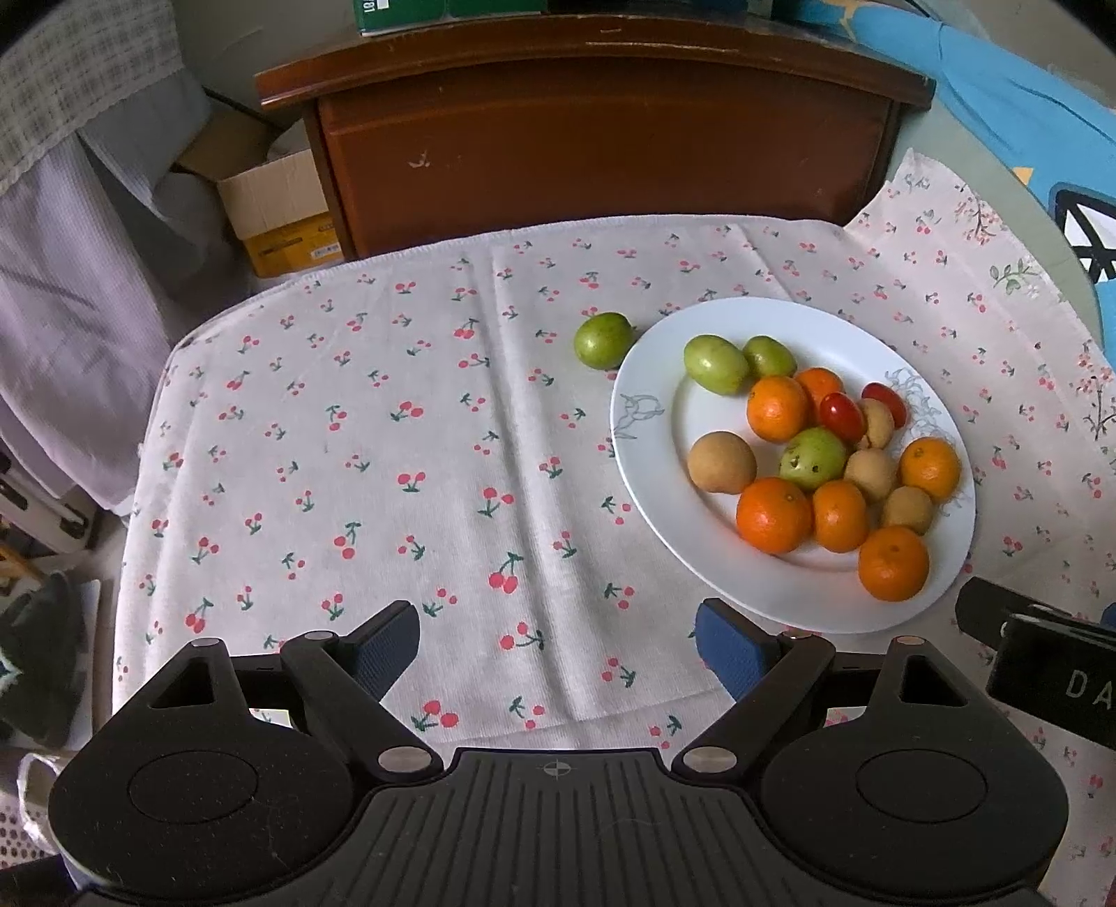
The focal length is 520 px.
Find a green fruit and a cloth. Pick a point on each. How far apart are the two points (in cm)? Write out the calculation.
Green fruit: at (715, 363), depth ≈ 24.5 cm
Cloth: at (381, 430), depth ≈ 25.8 cm
Gap in the image plane ≈ 17.2 cm
Depth gap = 25.8 - 24.5 = 1.3 cm
Straight-line distance = sqrt(gap in the image plane^2 + depth gap^2) = sqrt(17.2^2 + 1.3^2) = 17.2 cm
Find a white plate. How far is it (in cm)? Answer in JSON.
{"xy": [811, 587], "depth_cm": 19.7}
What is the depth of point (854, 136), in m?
0.297
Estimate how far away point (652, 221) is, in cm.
35.2
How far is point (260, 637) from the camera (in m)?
0.197
